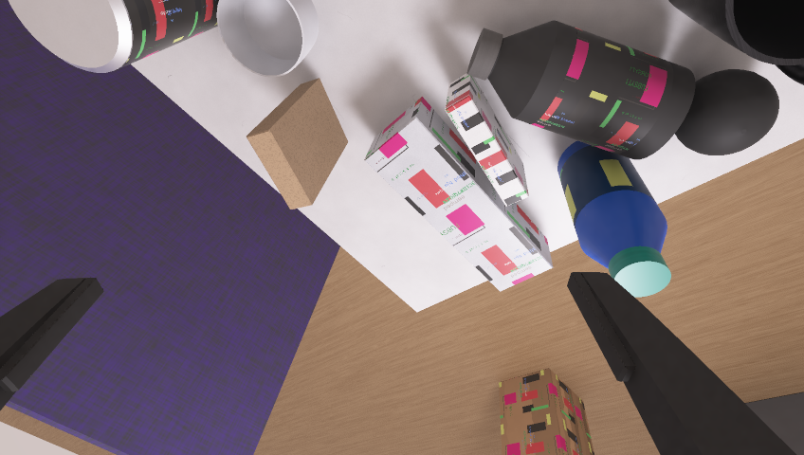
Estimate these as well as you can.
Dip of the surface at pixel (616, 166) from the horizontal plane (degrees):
90
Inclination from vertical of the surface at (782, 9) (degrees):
3
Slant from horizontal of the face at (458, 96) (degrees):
89
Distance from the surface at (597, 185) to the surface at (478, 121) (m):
0.09
